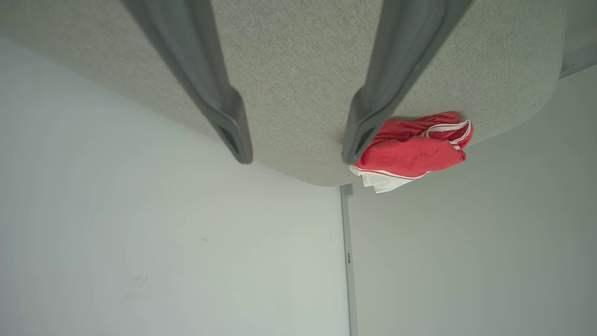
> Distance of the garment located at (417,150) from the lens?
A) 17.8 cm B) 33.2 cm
B
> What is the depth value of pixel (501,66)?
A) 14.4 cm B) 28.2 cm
B
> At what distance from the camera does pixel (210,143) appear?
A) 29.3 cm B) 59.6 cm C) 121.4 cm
B
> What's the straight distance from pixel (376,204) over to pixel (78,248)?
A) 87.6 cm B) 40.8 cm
A
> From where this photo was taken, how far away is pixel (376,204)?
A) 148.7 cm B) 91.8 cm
B
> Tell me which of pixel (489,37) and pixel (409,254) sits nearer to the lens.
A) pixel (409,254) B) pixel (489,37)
B
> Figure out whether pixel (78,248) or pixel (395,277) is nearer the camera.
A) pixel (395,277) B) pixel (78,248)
B
